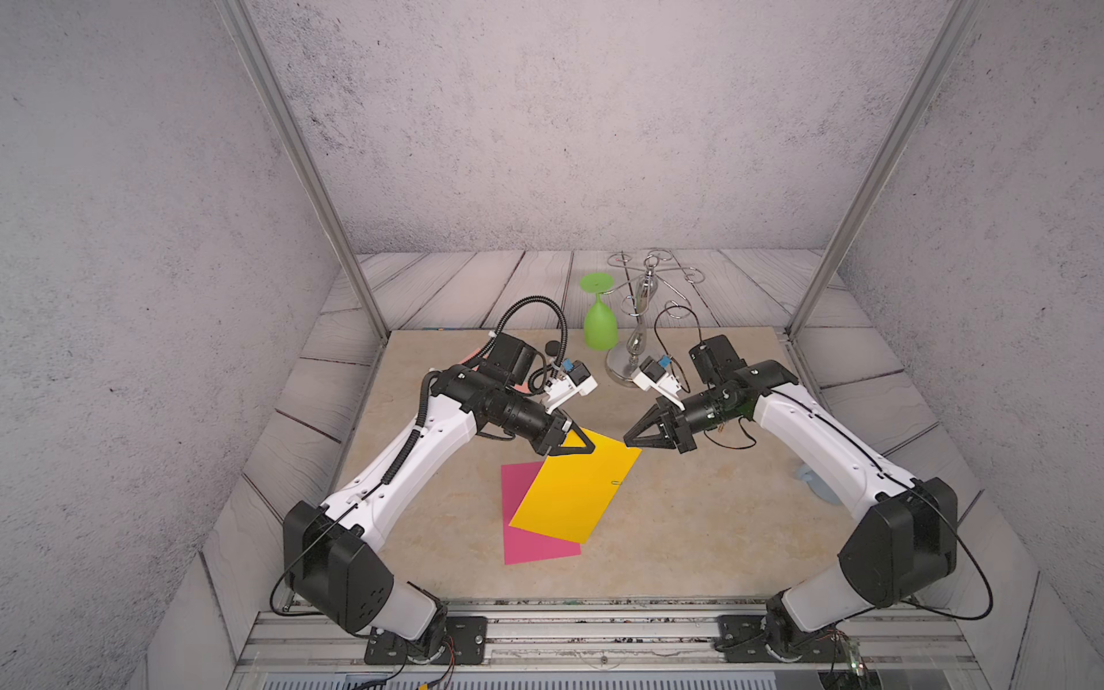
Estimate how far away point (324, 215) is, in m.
0.968
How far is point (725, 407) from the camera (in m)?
0.621
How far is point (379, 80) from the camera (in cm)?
80.3
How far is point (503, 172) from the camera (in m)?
0.933
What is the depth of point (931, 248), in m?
0.804
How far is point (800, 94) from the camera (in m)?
0.825
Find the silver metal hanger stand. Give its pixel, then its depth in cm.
(658, 267), 92.5 cm
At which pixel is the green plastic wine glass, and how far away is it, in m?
(600, 333), 1.016 m
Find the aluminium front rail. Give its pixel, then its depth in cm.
(600, 641), 75.8 cm
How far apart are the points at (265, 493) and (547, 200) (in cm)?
80.7
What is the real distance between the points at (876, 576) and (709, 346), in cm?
34.5
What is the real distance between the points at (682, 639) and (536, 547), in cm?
30.3
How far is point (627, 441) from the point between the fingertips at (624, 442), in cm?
0.8
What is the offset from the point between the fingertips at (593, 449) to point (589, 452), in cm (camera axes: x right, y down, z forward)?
-0.7, 0.3, -0.6
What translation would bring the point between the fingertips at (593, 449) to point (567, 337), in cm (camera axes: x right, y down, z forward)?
-4.3, -17.6, -4.9
